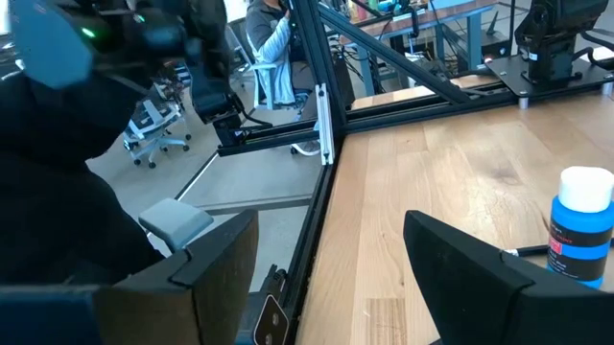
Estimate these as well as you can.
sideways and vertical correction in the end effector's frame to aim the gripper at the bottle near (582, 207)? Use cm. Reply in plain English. The sideways and vertical offset from the gripper's axis to the bottle near (582, 207) is 17.6 centimeters to the right and 4.1 centimeters down.
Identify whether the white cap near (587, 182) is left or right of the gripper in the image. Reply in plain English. Measured against the claw, the white cap near (587, 182) lies right.
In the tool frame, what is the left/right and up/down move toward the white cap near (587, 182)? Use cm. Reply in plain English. The in-plane displacement from the gripper axis to the white cap near (587, 182) amounts to 17.4 centimeters to the right and 2.3 centimeters down.
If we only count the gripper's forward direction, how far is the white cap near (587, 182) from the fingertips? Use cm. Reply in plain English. Along where the gripper points, the separation between its tips and the white cap near (587, 182) is 9.1 centimeters.
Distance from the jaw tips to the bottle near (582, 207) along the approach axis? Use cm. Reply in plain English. Along the tool axis, the bottle near (582, 207) sits beyond the tool tip by 9.0 centimeters.
